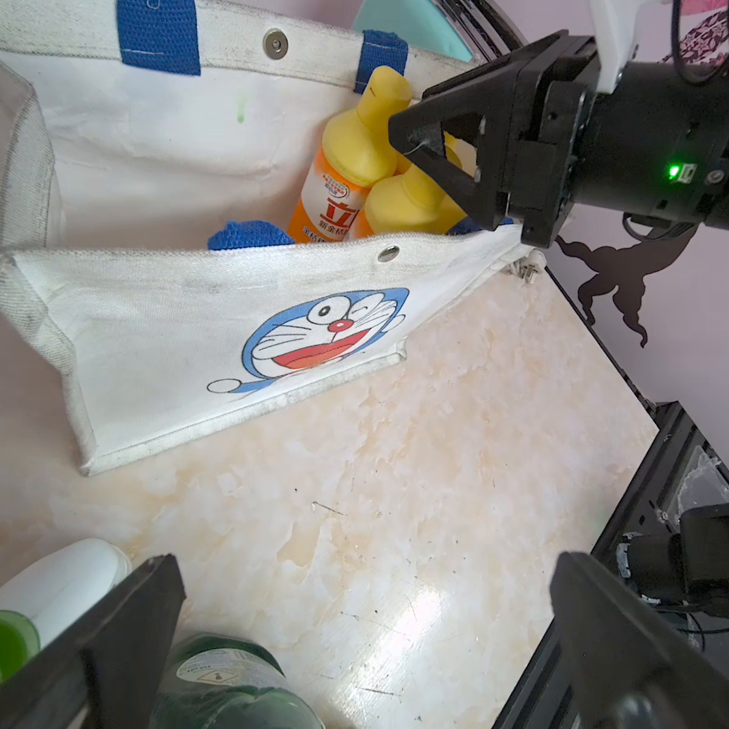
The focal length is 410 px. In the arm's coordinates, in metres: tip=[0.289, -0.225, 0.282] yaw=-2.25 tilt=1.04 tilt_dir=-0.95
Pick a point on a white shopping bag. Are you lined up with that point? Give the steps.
White shopping bag: at (154, 110)
Where the gripper would land if it went straight down: (220, 590)
Error right in the image ≈ -0.093 m
Error up in the image ≈ 0.219 m
Image right, in the arm's axes = (cos(yaw), sin(yaw)) = (cos(-2.25), sin(-2.25)) = (-0.628, -0.778)
Image up, in the arm's axes = (-sin(yaw), cos(yaw)) = (0.778, -0.628)
Move = error right × image right + error up × image up = -0.093 × (-0.628, -0.778) + 0.219 × (0.778, -0.628) = (0.229, -0.065) m
Goal = tip + move = (0.289, -0.225) + (0.229, -0.065) = (0.518, -0.290) m
Length of the move = √(0.229² + (-0.065)²) = 0.238 m
Lined up (within 0.02 m)? 0.238 ≥ 0.02, so no
